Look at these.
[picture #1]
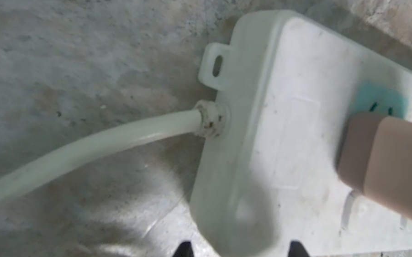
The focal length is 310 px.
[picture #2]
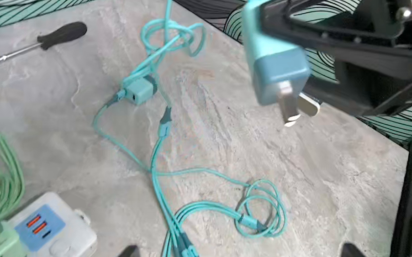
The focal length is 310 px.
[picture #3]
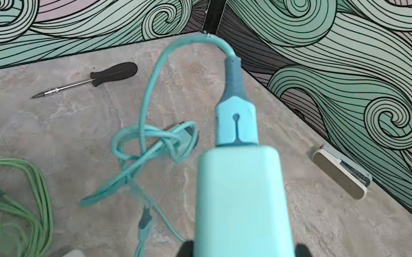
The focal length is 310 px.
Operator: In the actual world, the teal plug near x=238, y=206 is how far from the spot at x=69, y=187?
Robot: 15.2 in
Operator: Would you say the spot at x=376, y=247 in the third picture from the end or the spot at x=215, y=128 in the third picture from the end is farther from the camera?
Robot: The spot at x=376, y=247 in the third picture from the end
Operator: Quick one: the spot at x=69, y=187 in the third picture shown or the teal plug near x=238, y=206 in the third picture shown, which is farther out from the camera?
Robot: The spot at x=69, y=187 in the third picture shown
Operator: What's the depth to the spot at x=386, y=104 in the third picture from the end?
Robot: 4.7 in
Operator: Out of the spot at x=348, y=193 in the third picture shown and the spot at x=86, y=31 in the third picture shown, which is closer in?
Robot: The spot at x=348, y=193 in the third picture shown
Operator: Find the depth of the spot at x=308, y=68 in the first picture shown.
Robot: 3.8 in
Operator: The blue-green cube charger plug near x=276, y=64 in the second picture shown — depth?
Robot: 5.8 in
